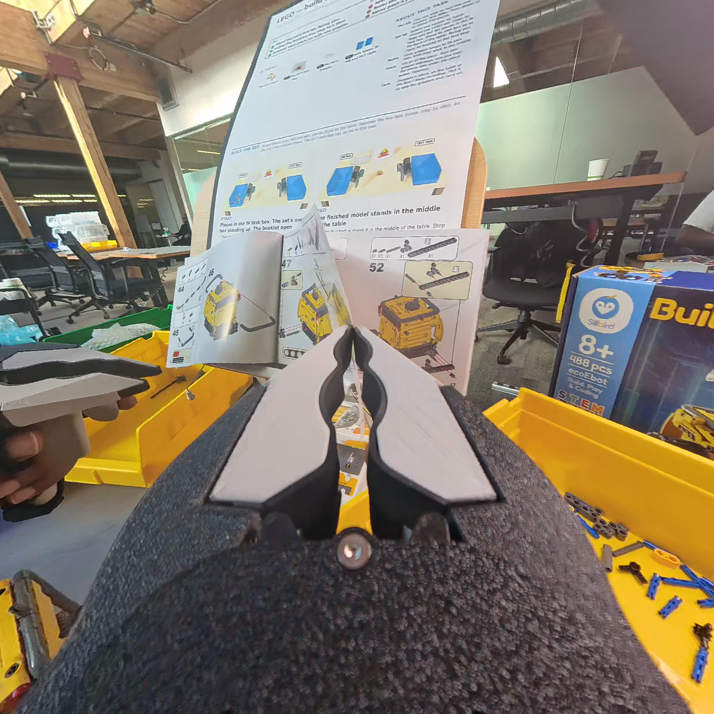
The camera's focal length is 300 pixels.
In camera coordinates, the blue set box at (637, 340) has a depth of 28cm.
In camera coordinates, the booklet at (231, 305) has a depth of 29cm.
In camera coordinates, pixel (548, 512) has a depth of 6cm.
In camera coordinates, pixel (409, 248) has a depth of 25cm.
In camera coordinates, pixel (321, 38) has a depth of 32cm.
In camera coordinates, pixel (700, 66) has a depth of 23cm.
